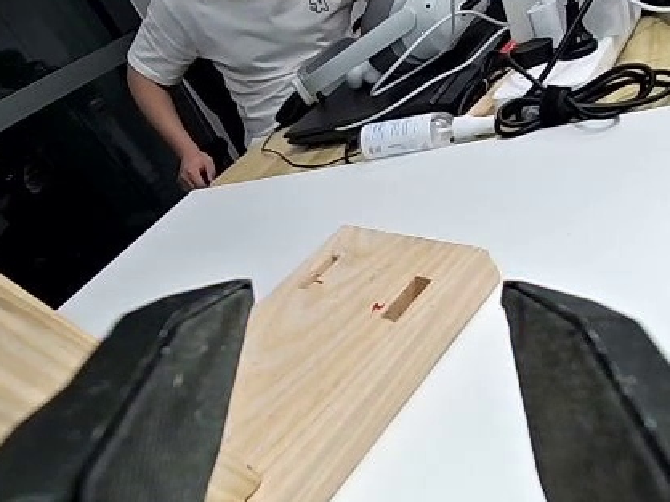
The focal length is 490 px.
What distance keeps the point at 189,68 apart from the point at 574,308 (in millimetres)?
1486

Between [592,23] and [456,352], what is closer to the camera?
[456,352]

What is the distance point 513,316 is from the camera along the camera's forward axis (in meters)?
0.094

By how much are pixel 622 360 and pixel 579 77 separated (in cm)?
44.3

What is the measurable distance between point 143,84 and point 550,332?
141.9 cm

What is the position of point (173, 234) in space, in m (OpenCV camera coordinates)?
(-0.198, -0.019, 0.623)

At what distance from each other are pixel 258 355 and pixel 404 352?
9.7cm

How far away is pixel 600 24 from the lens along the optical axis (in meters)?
0.462

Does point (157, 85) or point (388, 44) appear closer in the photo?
point (388, 44)

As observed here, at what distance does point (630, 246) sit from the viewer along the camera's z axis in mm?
265

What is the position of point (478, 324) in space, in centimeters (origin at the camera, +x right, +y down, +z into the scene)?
(8.1, 4.2, 26.9)

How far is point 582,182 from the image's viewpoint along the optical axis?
0.335 metres

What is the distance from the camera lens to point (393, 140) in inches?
20.01

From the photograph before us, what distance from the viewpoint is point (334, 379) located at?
24.9 centimetres

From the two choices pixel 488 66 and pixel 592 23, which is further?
pixel 488 66

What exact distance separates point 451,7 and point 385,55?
0.103 metres

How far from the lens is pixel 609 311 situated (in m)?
0.070

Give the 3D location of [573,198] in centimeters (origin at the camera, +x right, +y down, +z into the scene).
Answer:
(16.4, -3.7, 32.5)

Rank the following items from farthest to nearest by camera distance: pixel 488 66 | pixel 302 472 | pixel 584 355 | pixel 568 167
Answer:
pixel 488 66 > pixel 568 167 > pixel 302 472 > pixel 584 355

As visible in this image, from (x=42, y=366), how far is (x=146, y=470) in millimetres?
120

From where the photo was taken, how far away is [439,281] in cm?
26.9

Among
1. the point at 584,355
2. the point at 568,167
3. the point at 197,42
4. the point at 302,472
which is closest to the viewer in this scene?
the point at 584,355

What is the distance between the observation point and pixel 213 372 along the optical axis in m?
0.085
